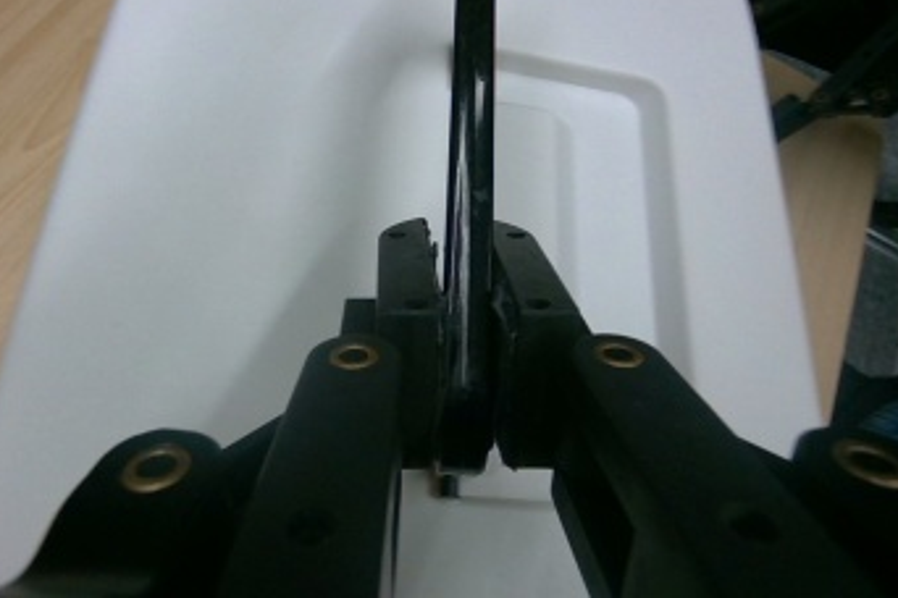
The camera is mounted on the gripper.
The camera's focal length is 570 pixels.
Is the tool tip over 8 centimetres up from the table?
Yes
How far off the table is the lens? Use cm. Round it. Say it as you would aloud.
Twenty-six centimetres
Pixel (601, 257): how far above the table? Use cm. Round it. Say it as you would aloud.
Nine centimetres
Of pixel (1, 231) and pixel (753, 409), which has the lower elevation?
Pixel (1, 231)
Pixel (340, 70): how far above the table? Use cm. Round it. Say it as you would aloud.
Nine centimetres
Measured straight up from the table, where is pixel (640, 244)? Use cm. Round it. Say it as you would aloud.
Nine centimetres
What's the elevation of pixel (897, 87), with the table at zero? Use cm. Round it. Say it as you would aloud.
Nine centimetres
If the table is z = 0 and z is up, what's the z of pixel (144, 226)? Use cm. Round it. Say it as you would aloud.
Ten centimetres
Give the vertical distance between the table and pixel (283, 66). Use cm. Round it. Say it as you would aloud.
Ten centimetres
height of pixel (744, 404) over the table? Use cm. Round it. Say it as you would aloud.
Ten centimetres
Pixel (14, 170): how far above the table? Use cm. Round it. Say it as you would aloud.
Zero centimetres
